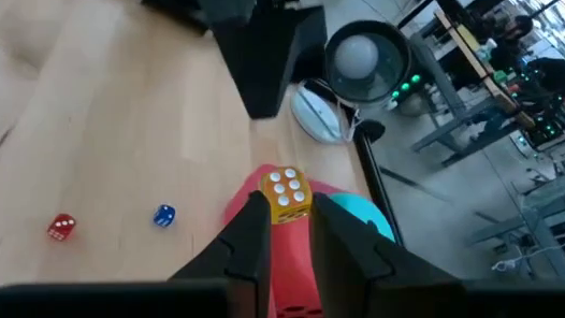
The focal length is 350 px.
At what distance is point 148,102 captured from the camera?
1.205 feet

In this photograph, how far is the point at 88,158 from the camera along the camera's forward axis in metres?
0.288

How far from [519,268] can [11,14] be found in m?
3.571

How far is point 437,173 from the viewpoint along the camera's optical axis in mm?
3481

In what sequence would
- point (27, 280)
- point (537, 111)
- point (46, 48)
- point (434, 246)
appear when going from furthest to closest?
point (537, 111) → point (434, 246) → point (46, 48) → point (27, 280)

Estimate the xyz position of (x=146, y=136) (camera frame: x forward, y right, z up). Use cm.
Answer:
(34.2, -13.7, 2.2)

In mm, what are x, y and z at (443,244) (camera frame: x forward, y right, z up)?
(2728, 1208, -643)

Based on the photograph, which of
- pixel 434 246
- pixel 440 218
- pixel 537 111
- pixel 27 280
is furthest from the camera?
pixel 537 111

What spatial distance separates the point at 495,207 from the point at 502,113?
1.254 meters

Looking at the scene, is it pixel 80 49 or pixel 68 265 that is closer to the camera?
pixel 68 265

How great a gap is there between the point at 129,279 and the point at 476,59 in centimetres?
353.5

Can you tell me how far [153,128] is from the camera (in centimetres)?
35.3

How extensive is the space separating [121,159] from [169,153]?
51 mm

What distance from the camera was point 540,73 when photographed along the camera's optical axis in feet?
11.143

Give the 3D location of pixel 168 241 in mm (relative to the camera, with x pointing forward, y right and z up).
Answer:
(299, -100, -71)

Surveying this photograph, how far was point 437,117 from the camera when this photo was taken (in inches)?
143.22

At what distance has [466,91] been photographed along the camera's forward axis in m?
3.326

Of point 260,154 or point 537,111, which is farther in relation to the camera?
point 537,111

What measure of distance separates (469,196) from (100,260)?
13.229 ft

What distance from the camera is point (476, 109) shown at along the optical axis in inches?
124.73

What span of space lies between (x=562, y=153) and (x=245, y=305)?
4485 millimetres

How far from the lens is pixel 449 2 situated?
11.969ft

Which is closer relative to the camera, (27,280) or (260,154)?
(27,280)
